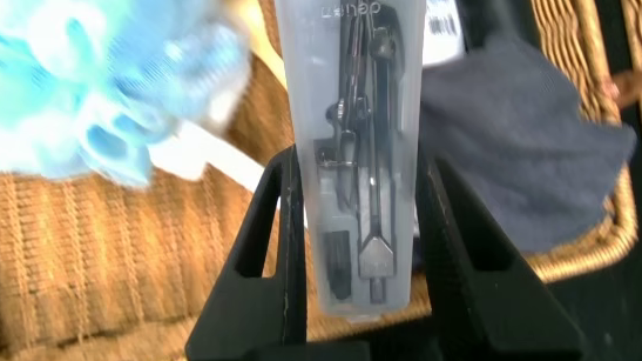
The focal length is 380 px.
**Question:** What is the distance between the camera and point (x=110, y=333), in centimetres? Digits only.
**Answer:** 24

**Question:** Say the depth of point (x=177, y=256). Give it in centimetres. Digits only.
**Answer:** 25

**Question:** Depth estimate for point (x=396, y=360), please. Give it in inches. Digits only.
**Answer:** 11

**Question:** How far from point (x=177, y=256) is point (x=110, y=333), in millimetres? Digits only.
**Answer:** 61

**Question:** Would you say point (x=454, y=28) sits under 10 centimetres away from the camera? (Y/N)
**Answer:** N

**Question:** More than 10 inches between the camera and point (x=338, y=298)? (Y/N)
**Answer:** N

